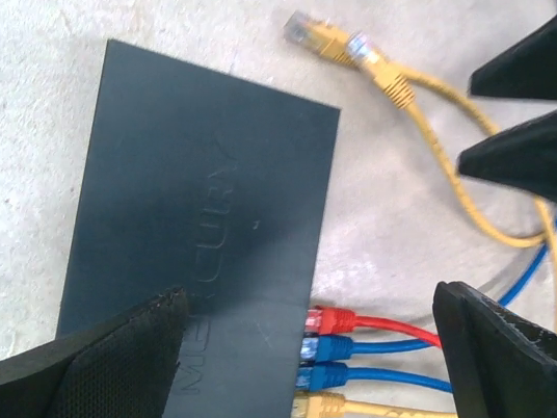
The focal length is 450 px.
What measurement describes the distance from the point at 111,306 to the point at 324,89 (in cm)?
14.3

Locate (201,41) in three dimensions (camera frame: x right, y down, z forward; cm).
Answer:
(-3.4, -7.6, 21.1)

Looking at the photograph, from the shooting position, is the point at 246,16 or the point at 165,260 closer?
the point at 165,260

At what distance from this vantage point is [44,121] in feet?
0.629

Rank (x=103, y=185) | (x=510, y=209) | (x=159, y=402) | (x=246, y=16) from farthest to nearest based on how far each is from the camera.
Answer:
(x=510, y=209) > (x=246, y=16) > (x=103, y=185) > (x=159, y=402)

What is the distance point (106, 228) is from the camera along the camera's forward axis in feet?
0.580

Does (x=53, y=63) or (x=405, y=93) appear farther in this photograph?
(x=405, y=93)

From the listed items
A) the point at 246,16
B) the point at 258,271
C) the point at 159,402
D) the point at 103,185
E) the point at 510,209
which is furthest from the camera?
the point at 510,209

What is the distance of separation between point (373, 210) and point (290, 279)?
0.072 m

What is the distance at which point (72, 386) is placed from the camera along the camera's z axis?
0.270 feet

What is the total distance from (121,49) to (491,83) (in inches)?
6.46

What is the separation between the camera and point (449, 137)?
0.865 feet

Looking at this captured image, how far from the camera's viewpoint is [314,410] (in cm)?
21.9

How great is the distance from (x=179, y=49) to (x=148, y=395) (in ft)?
0.492

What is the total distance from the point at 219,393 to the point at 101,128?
117mm

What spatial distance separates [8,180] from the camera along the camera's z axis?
18.8cm

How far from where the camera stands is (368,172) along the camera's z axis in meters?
0.244

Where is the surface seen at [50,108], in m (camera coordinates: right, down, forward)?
(-0.090, -0.040, 0.192)

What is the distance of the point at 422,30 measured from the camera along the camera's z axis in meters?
0.254

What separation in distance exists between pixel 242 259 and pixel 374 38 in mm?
142

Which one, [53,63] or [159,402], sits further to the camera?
[53,63]

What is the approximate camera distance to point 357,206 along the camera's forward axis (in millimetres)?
243

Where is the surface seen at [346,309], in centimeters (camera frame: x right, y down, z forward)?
(3.6, 5.2, 23.0)
